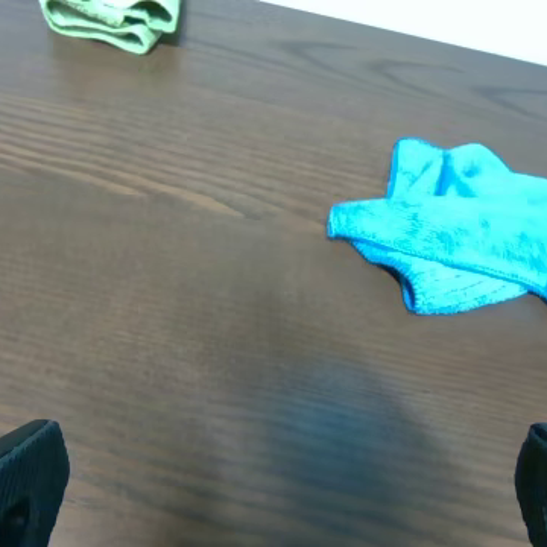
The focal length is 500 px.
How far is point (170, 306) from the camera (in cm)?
26.1
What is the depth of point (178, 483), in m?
0.205
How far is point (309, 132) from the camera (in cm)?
38.9
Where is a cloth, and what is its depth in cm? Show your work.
Location: (126, 23)
Endpoints: (50, 27), (175, 27)
Apparent span = 175 - 50 = 125 px
True span: about 10.5 cm
Depth = focal length * true span / apparent span = 500 * 10.5 / 125 = 42.0 cm
